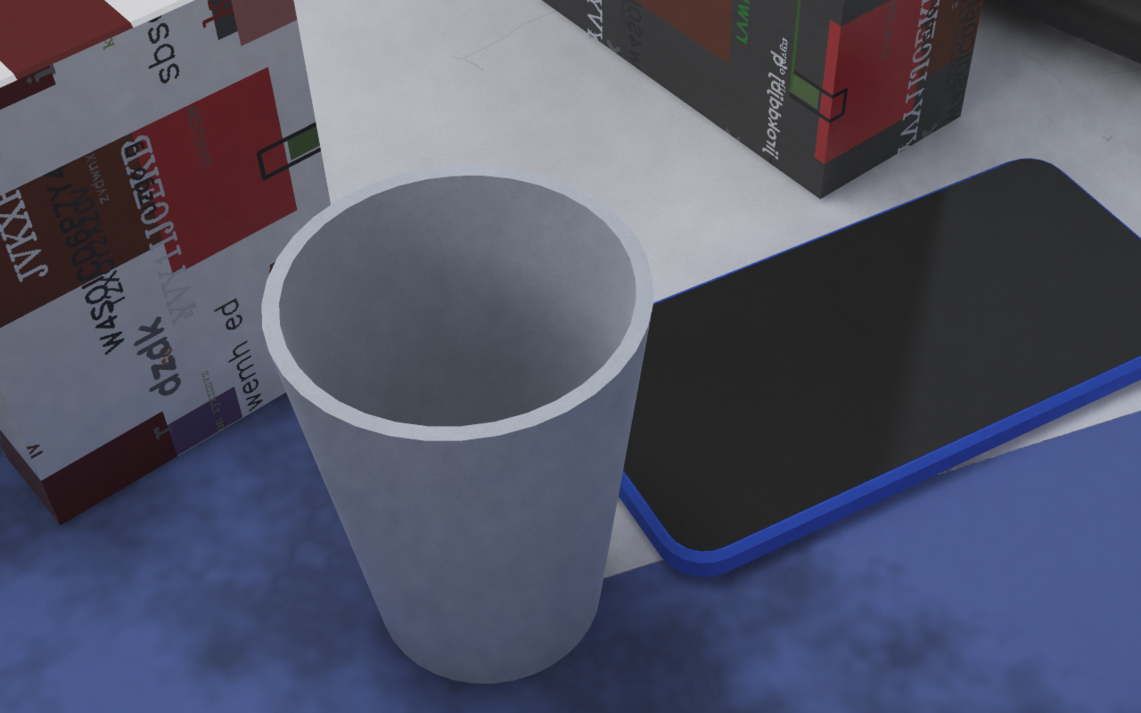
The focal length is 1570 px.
I want to know how far the phone seen at column 876, row 361 is from the cup seen at column 464, row 347. Report lengths in cm. Just the number.
10.5
I want to know how far the point at column 483, row 510 is from the point at column 758, row 507. Report lengths in cm. Just the number.
9.2
I want to know how far the point at column 595, row 187 is from the point at column 560, row 420. Report lengths in cm. Just the number.
18.1
I want to know how far the point at column 554, row 388 is from the point at column 505, row 425. Report lengths in cm. Just the number.
7.0
distance camera the point at column 554, row 388
Report lengths in cm. Just the number.
31.9
Which would the camera see as farther away: the phone seen at column 876, row 361 or the cup seen at column 464, row 347?
phone
Which one's further back, the point at column 595, row 187 or the point at column 758, row 507?
point at column 595, row 187
